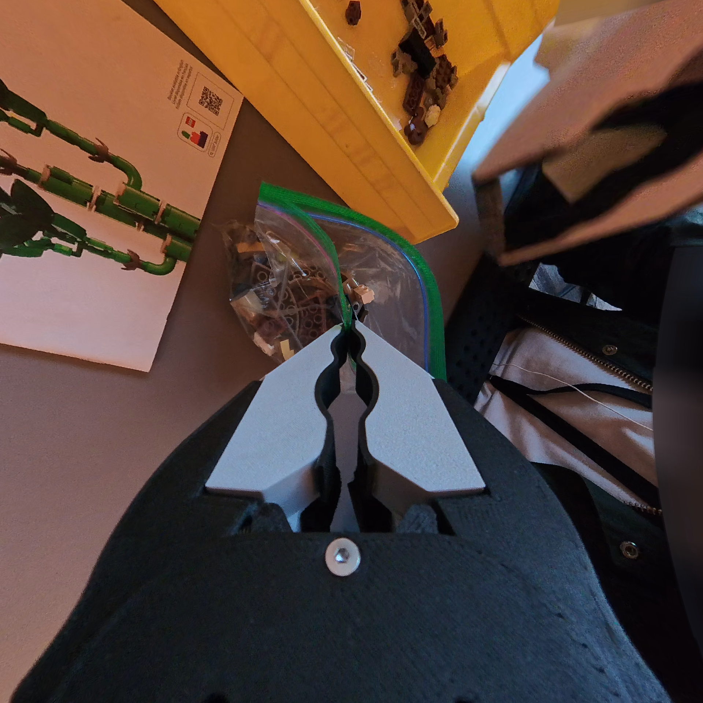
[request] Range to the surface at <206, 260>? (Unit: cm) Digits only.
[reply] 20.5
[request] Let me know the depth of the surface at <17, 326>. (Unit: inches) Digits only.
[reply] 6.3
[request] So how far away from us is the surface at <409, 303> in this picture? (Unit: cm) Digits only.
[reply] 16.1
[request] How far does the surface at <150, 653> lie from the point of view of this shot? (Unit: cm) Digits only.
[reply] 4.1
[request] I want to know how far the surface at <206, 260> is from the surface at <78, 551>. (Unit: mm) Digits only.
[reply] 208
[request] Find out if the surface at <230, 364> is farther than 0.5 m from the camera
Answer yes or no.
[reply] no
